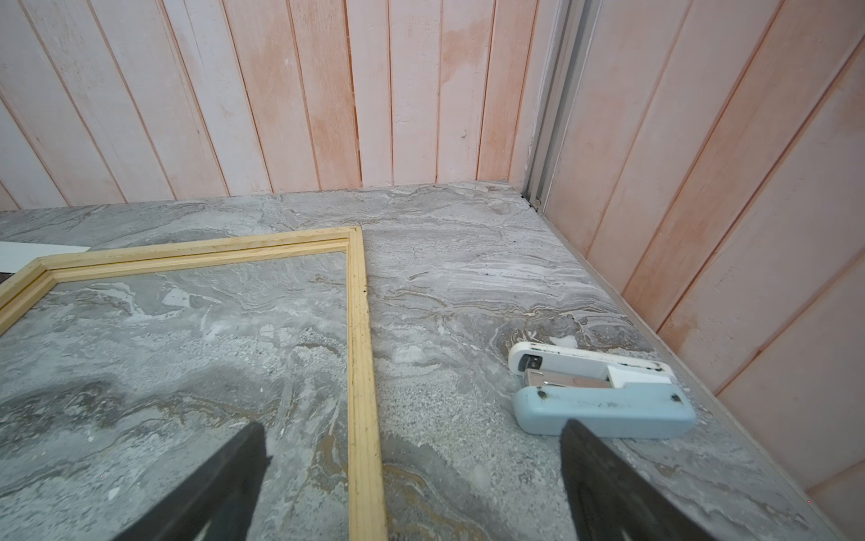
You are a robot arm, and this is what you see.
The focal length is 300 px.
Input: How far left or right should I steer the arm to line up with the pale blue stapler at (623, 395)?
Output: Maybe 13.0 centimetres right.
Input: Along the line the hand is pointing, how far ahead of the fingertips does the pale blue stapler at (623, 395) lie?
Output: Roughly 6.7 centimetres ahead of the tips.
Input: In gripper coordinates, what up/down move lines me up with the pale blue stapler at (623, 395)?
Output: The gripper should go 6.1 centimetres down.
